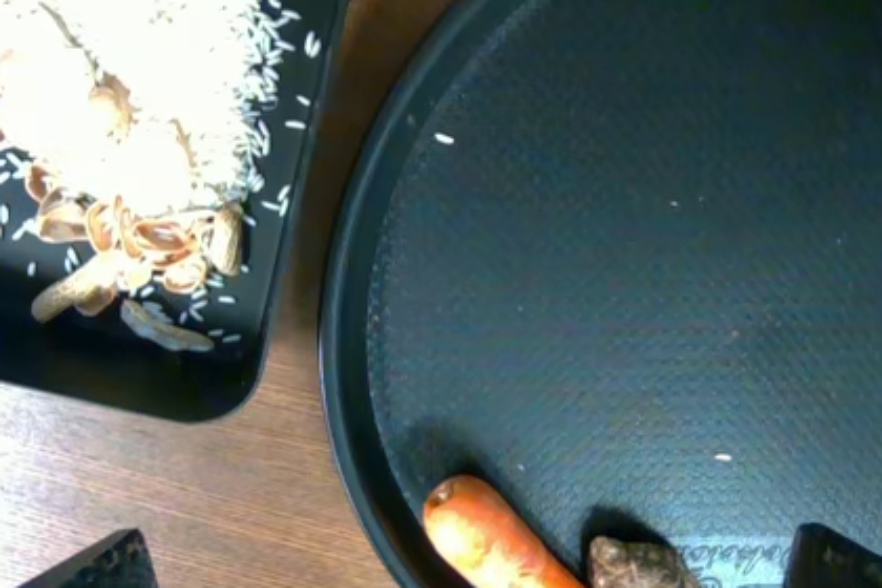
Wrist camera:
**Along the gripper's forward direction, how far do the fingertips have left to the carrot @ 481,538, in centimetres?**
Close to 12 centimetres.

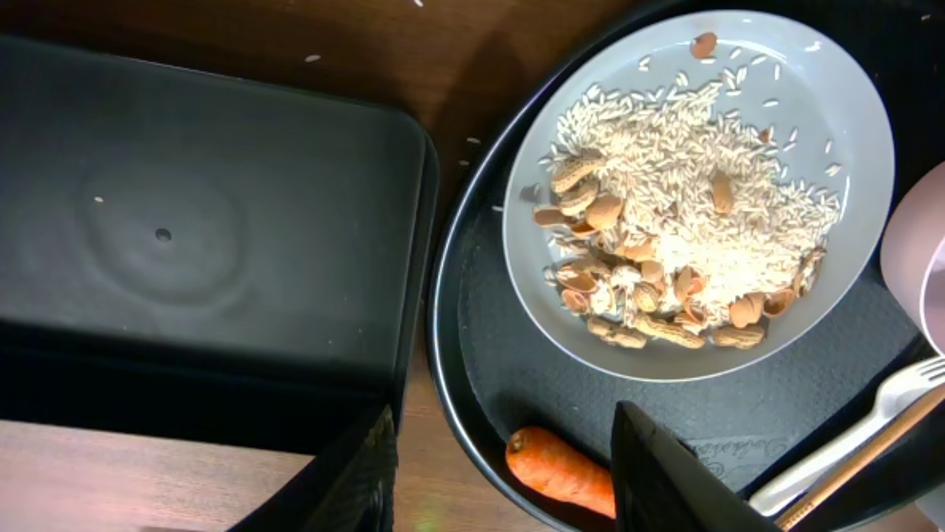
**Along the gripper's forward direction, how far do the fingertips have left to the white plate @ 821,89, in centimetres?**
Close to 17 centimetres.

